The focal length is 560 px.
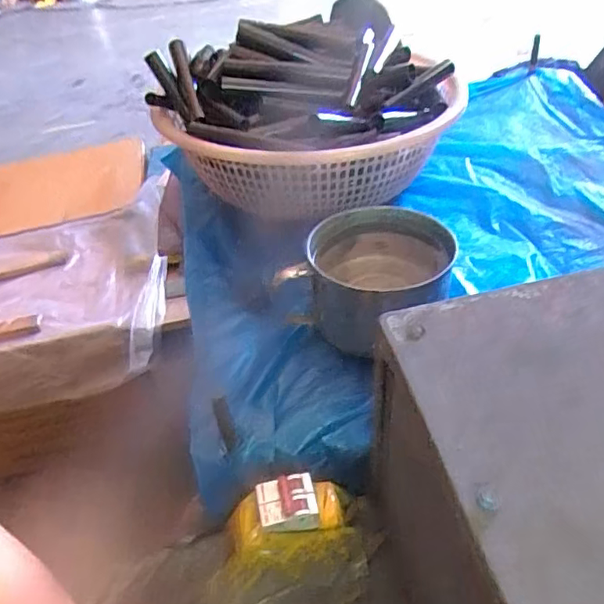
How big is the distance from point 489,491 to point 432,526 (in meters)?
0.162

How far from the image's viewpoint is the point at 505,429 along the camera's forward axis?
0.288m

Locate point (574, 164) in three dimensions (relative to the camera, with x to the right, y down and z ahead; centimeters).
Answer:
(37.3, -18.8, 75.7)

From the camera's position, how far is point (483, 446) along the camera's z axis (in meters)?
0.282

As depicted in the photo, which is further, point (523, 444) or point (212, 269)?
point (212, 269)

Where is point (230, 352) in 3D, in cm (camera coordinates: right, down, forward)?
(-7.0, 4.9, 55.0)

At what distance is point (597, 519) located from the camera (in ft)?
0.832

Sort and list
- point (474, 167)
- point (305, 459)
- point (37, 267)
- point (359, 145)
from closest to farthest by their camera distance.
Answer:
1. point (305, 459)
2. point (359, 145)
3. point (474, 167)
4. point (37, 267)

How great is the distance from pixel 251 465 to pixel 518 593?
278 mm

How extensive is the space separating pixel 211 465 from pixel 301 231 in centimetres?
31.0

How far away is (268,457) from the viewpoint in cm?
47.7

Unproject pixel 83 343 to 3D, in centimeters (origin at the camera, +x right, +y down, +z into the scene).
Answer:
(-45.5, 8.5, 117.8)

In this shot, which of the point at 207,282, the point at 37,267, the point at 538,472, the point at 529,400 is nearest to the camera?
the point at 538,472

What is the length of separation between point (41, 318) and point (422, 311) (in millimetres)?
1041

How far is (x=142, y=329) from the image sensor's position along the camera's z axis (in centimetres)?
117.4

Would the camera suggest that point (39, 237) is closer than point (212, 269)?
No

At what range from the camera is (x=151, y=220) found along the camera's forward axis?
1354 mm

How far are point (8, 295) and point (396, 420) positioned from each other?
3.834 feet

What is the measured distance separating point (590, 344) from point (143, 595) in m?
0.386

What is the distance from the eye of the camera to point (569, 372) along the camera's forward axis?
1.018ft

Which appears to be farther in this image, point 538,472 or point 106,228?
point 106,228

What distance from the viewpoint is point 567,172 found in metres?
0.743

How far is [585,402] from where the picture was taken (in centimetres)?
29.6
